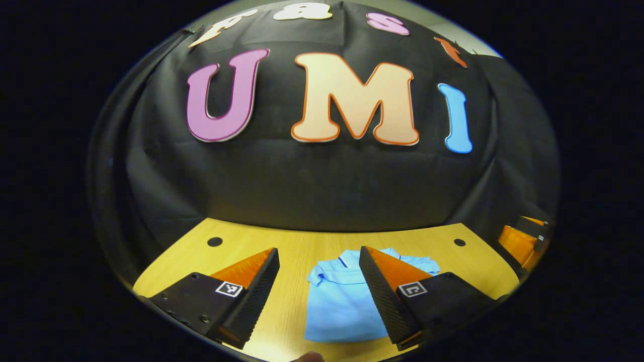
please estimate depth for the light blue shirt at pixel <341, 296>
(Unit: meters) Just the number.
0.237

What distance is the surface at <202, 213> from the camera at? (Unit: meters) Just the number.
0.476

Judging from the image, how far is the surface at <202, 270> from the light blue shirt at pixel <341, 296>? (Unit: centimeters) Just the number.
33.1

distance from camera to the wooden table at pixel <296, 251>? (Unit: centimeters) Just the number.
38.9

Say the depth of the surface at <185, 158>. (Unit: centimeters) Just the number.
38.1

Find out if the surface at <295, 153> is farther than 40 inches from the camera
No.

